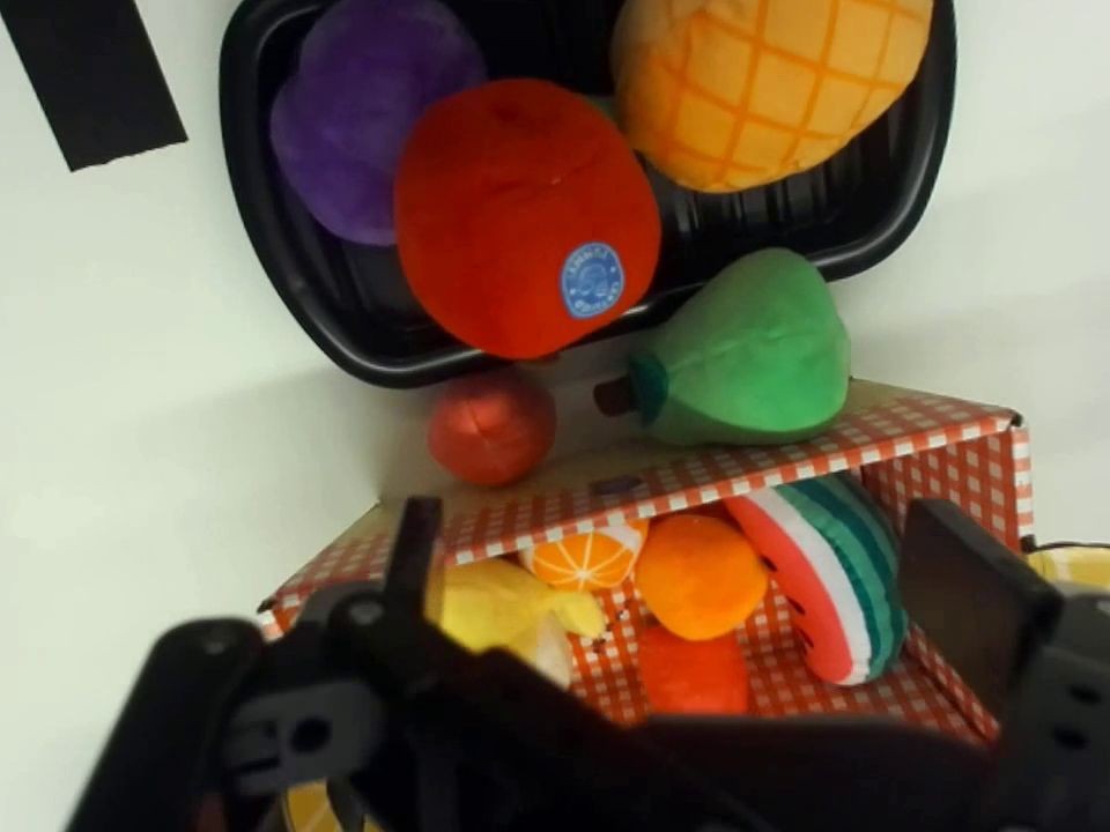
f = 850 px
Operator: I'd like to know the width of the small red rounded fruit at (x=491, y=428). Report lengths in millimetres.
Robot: Roughly 53 millimetres
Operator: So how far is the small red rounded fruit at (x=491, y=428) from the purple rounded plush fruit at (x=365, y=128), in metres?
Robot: Roughly 0.12 metres
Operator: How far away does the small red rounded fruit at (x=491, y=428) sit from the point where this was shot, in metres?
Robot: Roughly 0.32 metres
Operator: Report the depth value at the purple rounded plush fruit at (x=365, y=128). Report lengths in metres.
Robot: Roughly 0.26 metres
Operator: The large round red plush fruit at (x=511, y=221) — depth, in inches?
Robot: Roughly 9 inches
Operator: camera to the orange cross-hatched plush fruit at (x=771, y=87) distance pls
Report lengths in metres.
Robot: Roughly 0.24 metres
